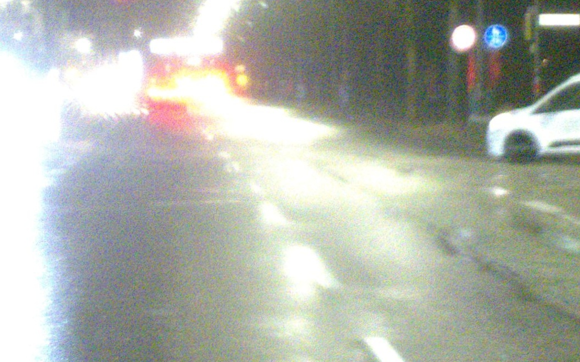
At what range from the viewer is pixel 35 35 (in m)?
41.9

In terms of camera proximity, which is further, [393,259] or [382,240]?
[382,240]

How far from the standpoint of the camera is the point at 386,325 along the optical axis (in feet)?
40.4

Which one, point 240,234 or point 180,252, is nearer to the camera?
point 180,252

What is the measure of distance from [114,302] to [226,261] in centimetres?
318

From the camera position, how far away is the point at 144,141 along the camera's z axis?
41.9 metres

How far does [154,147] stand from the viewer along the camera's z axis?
139ft

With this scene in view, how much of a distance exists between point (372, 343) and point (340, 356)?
26.0 inches

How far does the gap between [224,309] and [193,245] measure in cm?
447

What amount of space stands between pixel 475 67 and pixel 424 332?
136 ft

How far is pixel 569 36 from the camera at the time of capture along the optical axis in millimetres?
46223

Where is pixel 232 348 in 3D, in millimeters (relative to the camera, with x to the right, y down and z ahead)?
(-342, 986, 11277)

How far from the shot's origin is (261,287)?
14.4 m

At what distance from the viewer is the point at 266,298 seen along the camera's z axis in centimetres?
1381

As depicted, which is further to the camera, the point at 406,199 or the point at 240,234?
the point at 406,199

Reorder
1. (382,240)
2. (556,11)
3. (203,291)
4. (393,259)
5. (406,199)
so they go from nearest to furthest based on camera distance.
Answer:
(203,291) < (393,259) < (382,240) < (406,199) < (556,11)

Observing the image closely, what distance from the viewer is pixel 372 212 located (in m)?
22.0

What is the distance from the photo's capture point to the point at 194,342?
37.6ft

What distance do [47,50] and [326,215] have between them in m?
21.4

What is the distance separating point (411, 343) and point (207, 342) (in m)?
1.23

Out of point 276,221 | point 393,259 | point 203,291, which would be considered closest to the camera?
point 203,291

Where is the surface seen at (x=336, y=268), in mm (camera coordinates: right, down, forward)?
(377, 714, 15614)

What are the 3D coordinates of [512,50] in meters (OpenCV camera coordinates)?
(6.15, -3.60, 52.93)
